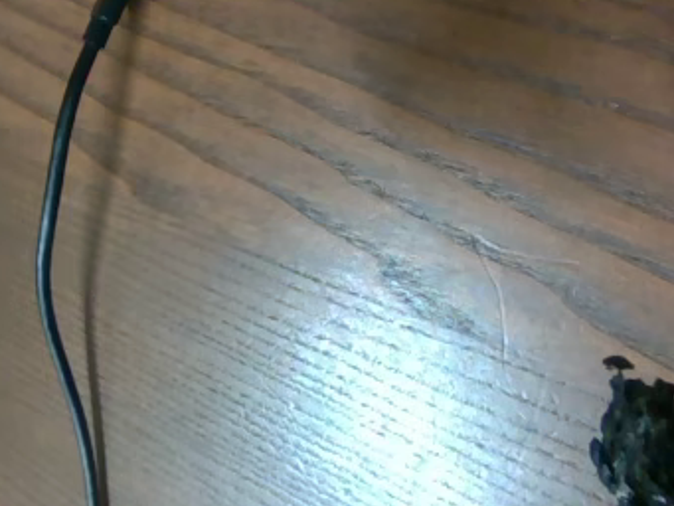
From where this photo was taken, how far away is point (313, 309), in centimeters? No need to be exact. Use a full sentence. Point (313, 309) is at a depth of 18 centimeters.
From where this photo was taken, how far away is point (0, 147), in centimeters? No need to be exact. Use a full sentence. Point (0, 147) is at a depth of 21 centimeters.
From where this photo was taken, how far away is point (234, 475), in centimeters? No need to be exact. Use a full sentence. Point (234, 475) is at a depth of 20 centimeters.
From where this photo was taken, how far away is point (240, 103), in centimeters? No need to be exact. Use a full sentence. Point (240, 103) is at a depth of 17 centimeters.
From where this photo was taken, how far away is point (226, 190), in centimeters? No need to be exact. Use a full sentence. Point (226, 190) is at a depth of 18 centimeters.
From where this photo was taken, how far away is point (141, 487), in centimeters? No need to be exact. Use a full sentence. Point (141, 487) is at a depth of 22 centimeters.
